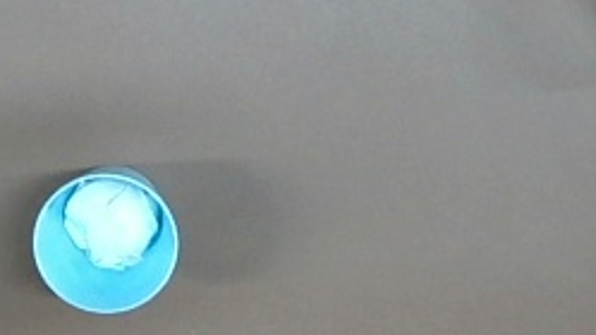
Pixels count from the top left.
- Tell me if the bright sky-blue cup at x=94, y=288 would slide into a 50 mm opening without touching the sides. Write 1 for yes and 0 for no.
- 0
